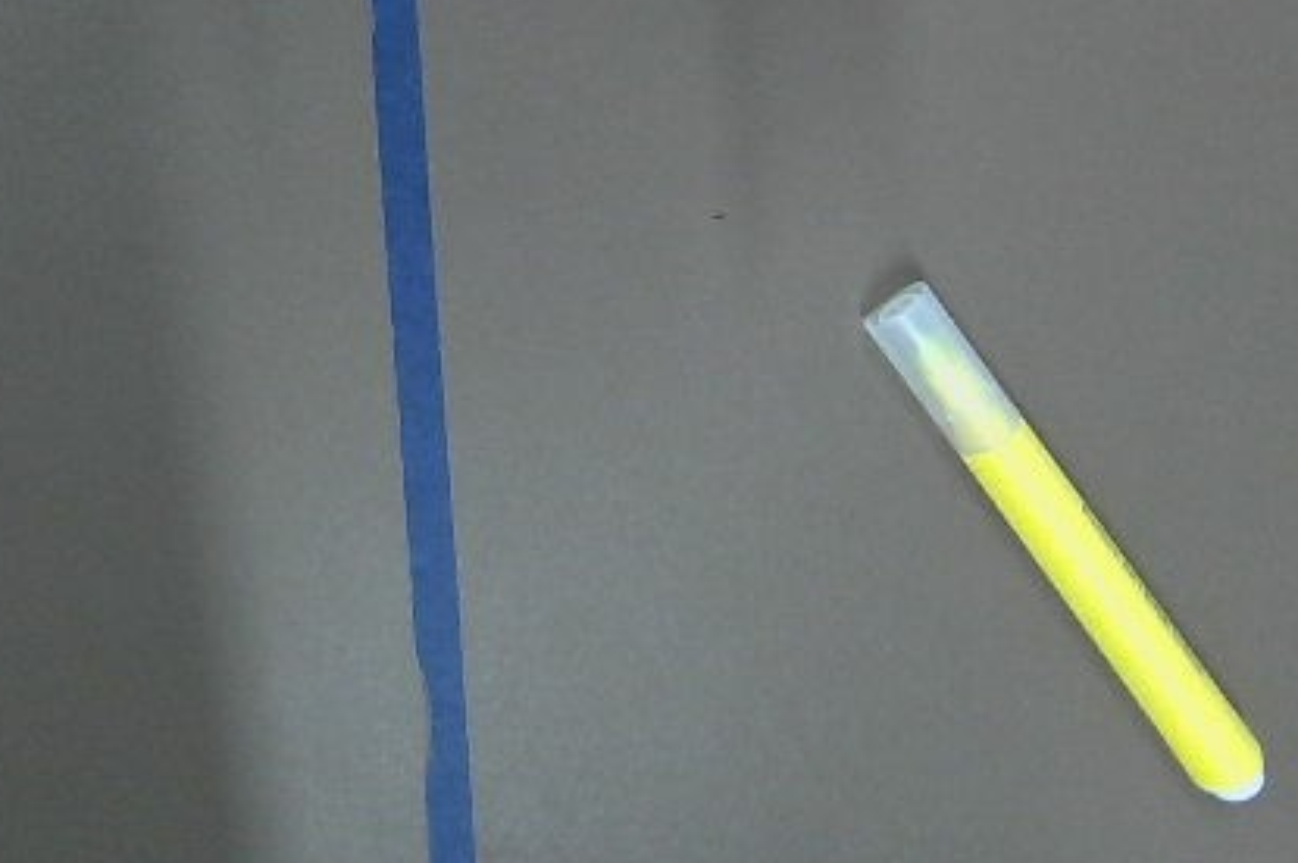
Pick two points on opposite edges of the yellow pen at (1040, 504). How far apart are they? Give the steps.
Actual size ≈ 14.1 cm
Edge pixels: (890, 297), (1251, 796)
Size in the image = √((1251 − 890)² + (796 − 297)²) = 616 px
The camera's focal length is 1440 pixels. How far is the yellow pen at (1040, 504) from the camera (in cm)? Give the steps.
Distance = focal length × actual size / size in the image = 1440 × 14.1 / 616 = 33.0 cm
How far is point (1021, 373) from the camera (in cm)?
31.5
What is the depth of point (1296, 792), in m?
0.33
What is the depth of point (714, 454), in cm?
31.4
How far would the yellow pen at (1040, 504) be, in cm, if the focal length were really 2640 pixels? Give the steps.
Distance = focal length × actual size / size in the image = 2640 × 14.1 / 616 = 60.4 cm
